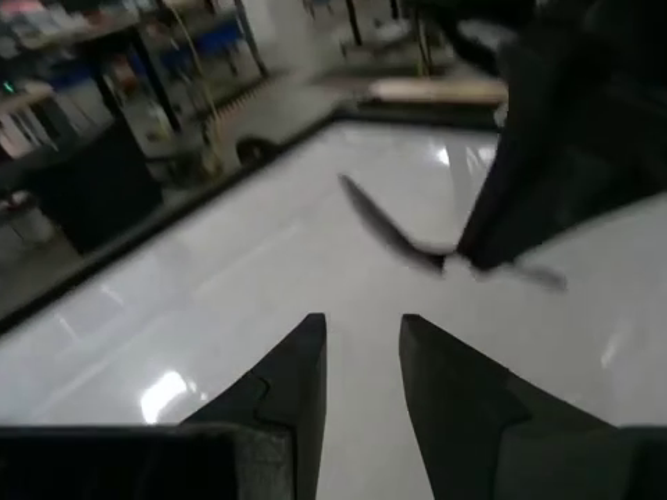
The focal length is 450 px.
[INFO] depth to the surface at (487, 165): 51.4 cm
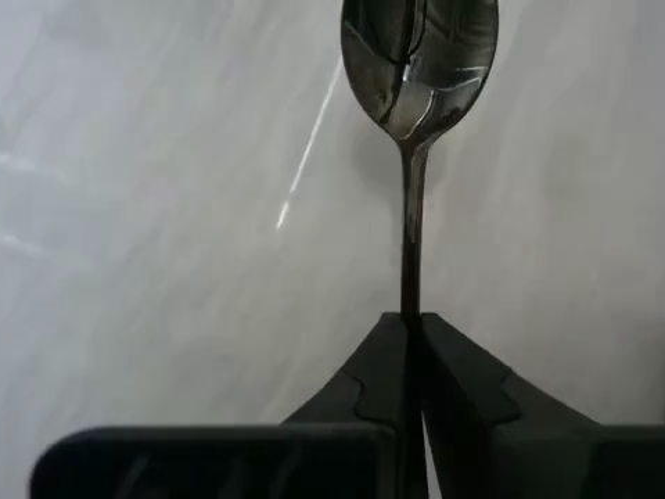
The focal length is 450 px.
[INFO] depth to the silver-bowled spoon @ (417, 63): 9.2 cm
